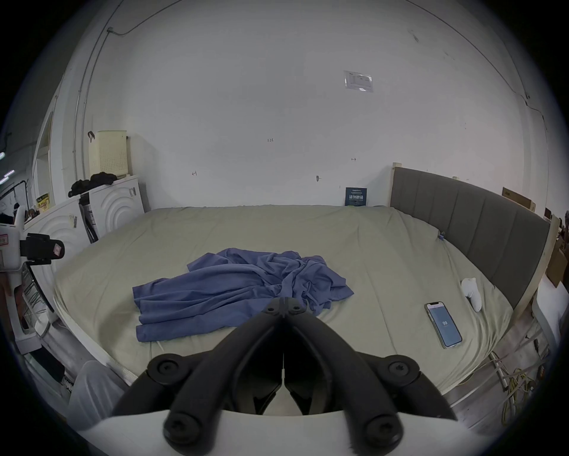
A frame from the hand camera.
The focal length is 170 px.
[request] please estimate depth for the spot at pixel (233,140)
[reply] 43.5 in
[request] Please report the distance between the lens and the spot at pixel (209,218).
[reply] 37.0 in
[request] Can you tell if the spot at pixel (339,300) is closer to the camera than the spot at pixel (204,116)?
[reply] yes
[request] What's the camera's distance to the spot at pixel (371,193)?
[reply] 47.4 in
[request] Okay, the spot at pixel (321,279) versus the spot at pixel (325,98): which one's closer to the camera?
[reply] the spot at pixel (321,279)
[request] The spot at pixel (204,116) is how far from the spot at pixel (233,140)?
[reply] 13.2 in
